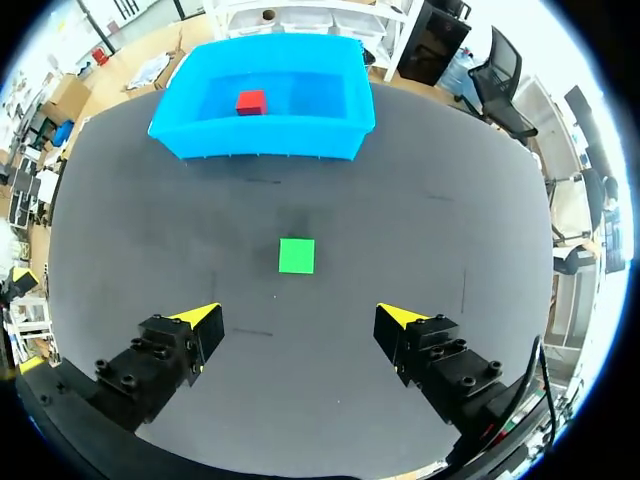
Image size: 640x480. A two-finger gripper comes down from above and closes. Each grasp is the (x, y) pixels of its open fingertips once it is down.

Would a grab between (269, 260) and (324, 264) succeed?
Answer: Yes

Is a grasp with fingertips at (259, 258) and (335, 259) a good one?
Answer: Yes

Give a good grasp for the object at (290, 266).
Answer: [[271, 254], [323, 260]]

